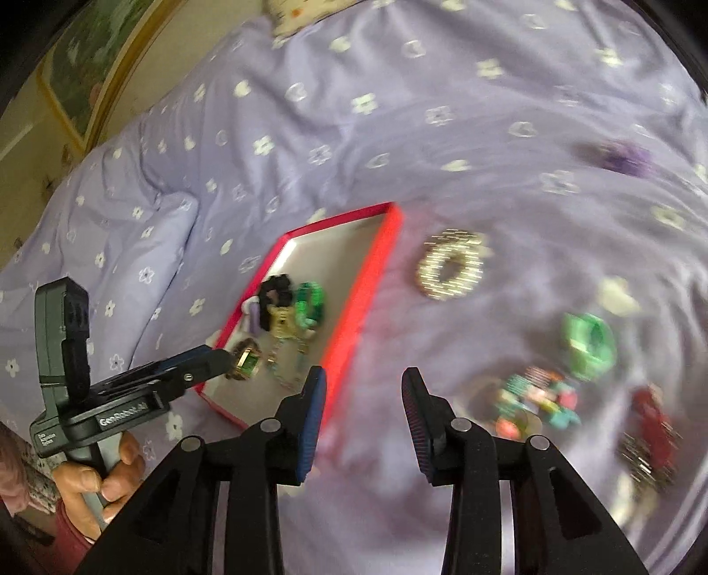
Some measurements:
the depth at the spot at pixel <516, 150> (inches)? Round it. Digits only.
11

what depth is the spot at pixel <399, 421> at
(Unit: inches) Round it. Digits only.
7

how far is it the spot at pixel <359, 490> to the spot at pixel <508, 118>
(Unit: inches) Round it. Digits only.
20

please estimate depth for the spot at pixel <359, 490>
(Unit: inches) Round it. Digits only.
6

